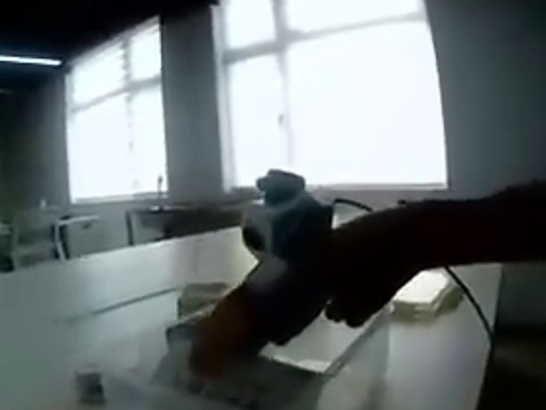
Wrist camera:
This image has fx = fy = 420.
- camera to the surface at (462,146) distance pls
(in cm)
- The surface at (462,146) sits about 229.1 cm away.
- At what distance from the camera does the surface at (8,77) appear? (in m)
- Depth: 4.738 m.
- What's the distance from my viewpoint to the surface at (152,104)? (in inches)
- The depth is 149.4 in.
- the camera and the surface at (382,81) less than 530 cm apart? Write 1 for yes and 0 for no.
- 1
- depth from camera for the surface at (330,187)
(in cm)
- That's 282.1 cm.
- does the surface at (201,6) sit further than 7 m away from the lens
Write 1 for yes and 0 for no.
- 0
